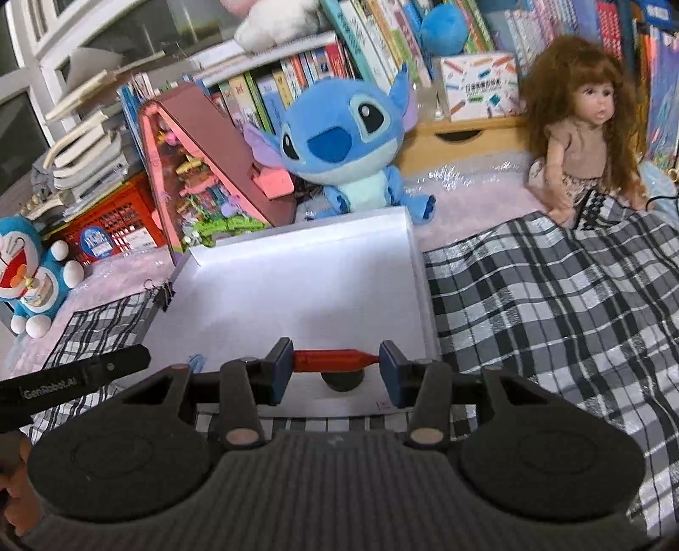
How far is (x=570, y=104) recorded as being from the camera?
0.861ft

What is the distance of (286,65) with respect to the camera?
15.03 inches

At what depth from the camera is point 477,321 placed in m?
0.245

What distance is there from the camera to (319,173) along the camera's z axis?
0.340 meters

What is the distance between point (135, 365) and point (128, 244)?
1.478 ft

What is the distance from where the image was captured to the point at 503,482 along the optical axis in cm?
3.9

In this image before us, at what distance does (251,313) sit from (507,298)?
0.249 meters

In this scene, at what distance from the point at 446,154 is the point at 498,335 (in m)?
0.291

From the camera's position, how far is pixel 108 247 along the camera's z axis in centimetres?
52.1

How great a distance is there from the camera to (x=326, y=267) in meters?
0.345

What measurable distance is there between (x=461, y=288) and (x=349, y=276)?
113 mm

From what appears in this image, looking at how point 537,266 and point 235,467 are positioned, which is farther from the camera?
point 537,266

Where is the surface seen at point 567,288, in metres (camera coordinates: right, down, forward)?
(0.218, 0.017, 0.239)

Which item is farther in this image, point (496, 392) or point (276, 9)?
point (276, 9)

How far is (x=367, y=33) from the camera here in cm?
37.0

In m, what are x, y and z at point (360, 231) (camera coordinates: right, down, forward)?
(0.029, -0.045, 0.366)

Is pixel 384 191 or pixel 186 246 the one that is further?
pixel 186 246

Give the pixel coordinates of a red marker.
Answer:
(335,360)
